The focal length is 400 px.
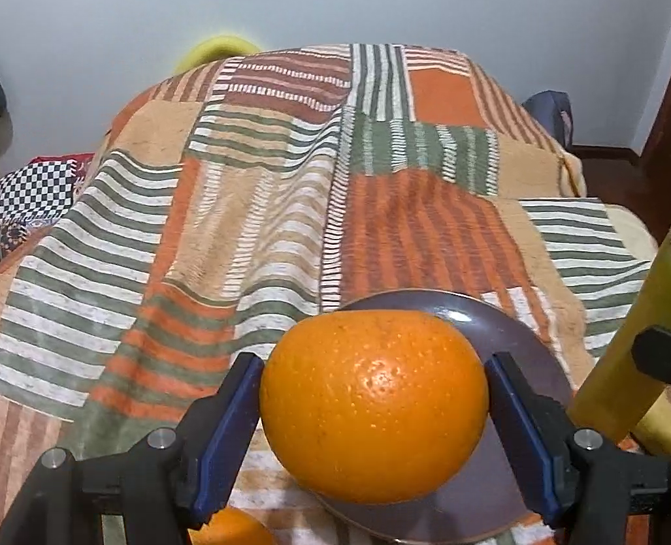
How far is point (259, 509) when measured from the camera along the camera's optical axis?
200 mm

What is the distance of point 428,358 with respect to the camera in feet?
0.306

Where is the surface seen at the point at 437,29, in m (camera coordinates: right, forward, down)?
(0.348, 1.219, -0.874)

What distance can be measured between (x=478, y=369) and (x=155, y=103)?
0.526m

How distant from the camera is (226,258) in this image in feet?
1.164

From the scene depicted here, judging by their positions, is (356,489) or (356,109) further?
(356,109)

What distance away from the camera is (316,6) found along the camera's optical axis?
3.609 ft

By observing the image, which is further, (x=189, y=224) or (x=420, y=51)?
(x=420, y=51)

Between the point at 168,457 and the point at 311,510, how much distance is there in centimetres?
16.4

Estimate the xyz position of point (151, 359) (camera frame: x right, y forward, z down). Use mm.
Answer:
(-134, 265, 63)

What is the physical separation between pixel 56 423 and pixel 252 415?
24.2cm

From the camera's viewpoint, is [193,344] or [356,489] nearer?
[356,489]

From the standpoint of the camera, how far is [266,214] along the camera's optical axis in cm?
40.1

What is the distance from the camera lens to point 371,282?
33.3 centimetres

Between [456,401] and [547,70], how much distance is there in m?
1.802

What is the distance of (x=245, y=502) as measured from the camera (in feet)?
0.669

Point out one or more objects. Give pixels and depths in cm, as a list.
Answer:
- striped patchwork blanket (257, 238): 37.5 cm
- purple plate (532, 351): 26.5 cm

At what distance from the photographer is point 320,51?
61.0cm
